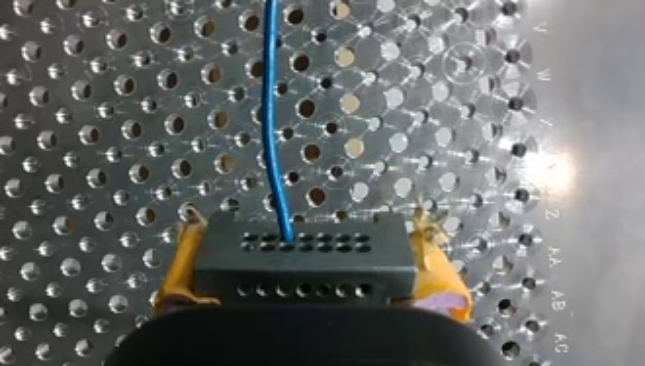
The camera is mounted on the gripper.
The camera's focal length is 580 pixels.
point (477,34) distance to camera (cm) = 26
depth of point (489,306) (cm) = 27
depth of point (206,161) (cm) = 27
